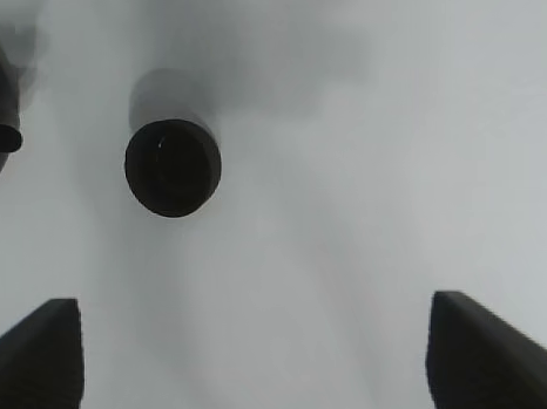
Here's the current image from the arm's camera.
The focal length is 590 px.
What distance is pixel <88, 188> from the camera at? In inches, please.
13.3 in

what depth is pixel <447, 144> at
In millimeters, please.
281 mm

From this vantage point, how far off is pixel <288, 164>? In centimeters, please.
30.3 cm

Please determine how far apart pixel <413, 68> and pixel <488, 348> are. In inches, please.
8.0 in

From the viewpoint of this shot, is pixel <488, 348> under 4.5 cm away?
no

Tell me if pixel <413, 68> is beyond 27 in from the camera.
no

